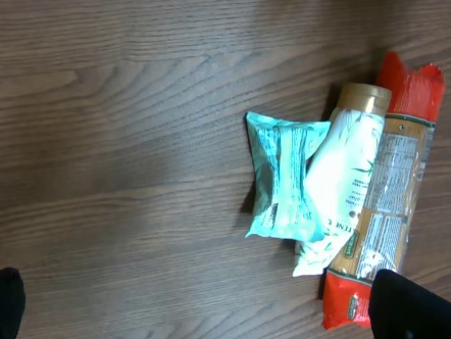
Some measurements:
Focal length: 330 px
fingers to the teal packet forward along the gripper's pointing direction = 231 mm
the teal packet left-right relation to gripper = right
